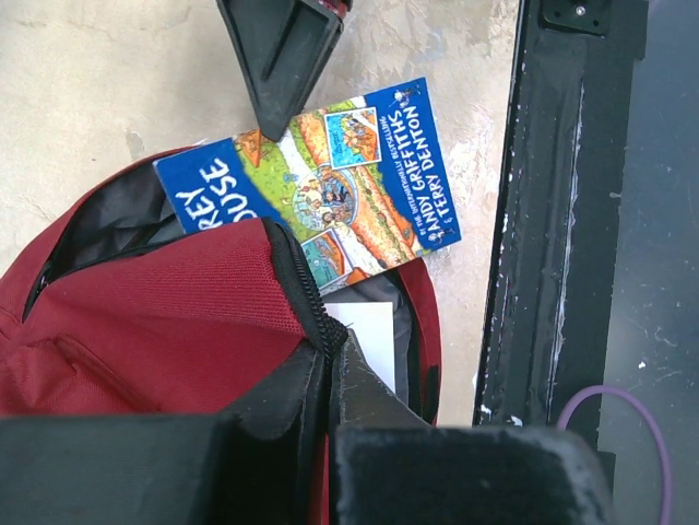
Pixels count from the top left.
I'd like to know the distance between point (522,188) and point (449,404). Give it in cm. 20.8 cm
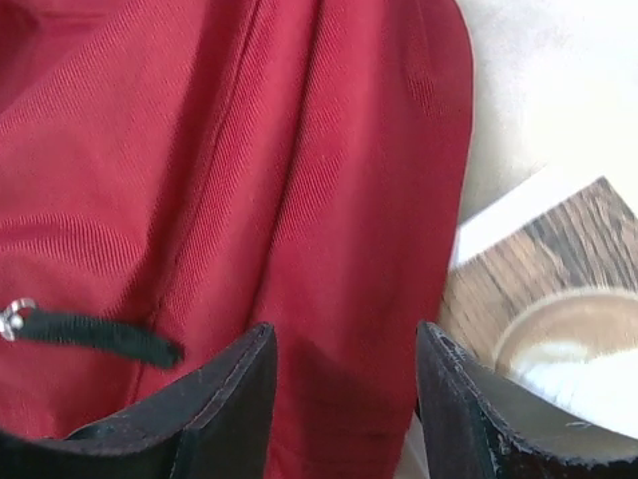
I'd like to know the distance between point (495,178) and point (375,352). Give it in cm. 10.2 cm
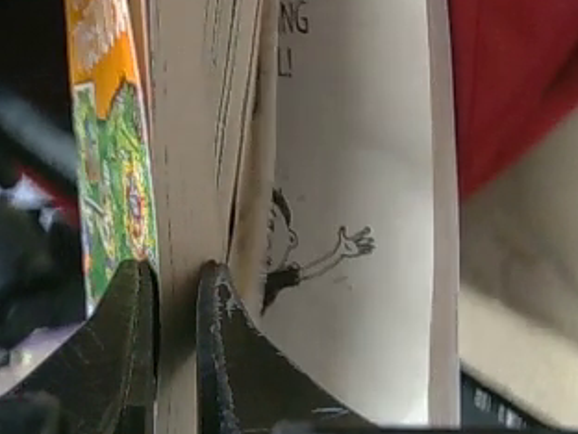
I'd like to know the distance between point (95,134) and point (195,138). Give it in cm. 5.0 cm
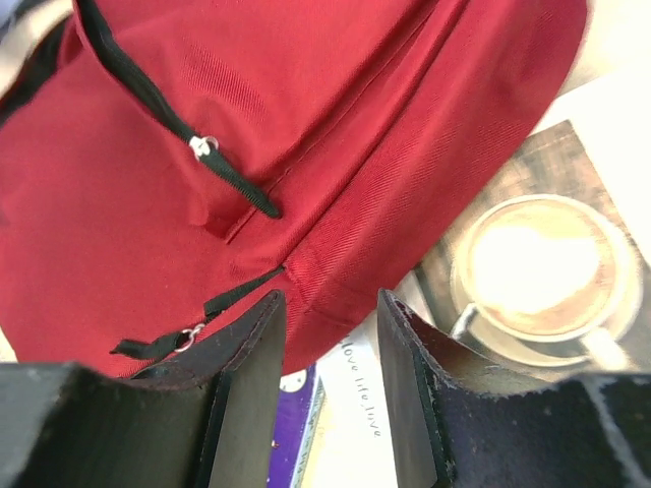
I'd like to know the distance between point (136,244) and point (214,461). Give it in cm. 19.7 cm
